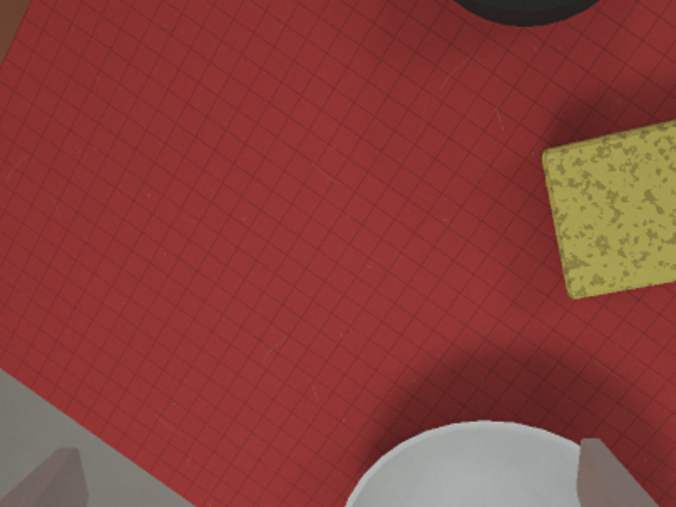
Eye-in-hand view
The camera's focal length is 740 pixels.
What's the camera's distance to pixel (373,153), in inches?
about 14.0 in

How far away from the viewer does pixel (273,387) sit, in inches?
about 15.3 in

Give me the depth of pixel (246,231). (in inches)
about 14.9 in

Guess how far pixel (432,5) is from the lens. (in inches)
about 13.2 in

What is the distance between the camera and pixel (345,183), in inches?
about 14.2 in

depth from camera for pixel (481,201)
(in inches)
about 13.6 in

